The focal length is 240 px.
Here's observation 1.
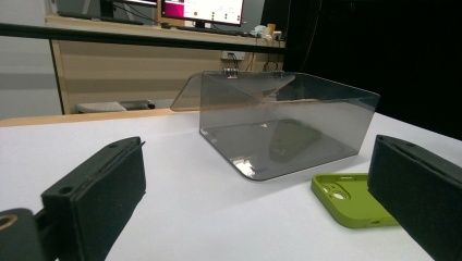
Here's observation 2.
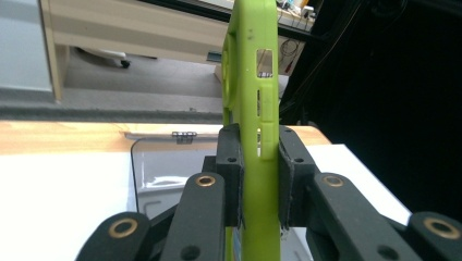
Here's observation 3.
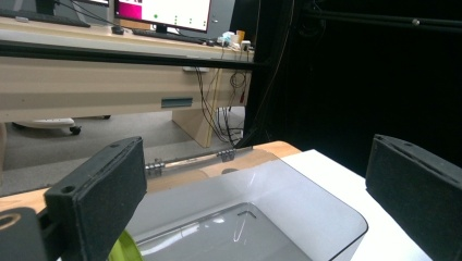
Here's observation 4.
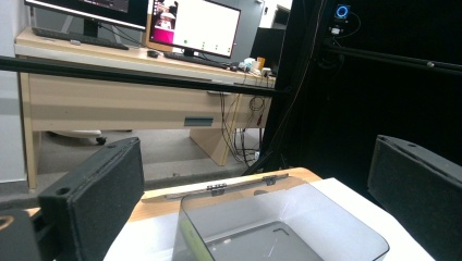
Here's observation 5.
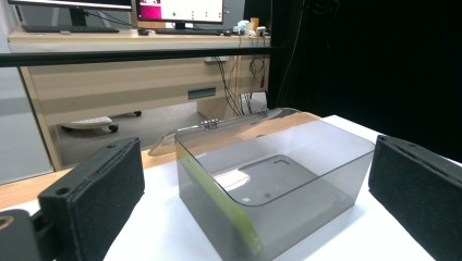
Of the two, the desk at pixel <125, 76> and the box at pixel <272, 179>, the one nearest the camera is the box.
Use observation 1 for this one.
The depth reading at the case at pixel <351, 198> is 26.7 cm.
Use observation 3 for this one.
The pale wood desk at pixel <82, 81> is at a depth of 116.8 cm.
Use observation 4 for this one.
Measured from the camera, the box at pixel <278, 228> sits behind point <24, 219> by 37.2 cm.
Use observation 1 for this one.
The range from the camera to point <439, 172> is 6.5 cm.
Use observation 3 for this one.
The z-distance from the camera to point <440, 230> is 6.6 cm.
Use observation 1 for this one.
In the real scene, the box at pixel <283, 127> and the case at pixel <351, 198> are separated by 11.2 cm, point to point.
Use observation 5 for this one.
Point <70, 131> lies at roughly 185.6 cm from the camera.
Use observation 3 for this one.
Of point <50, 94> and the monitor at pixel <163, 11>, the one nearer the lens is point <50, 94>.
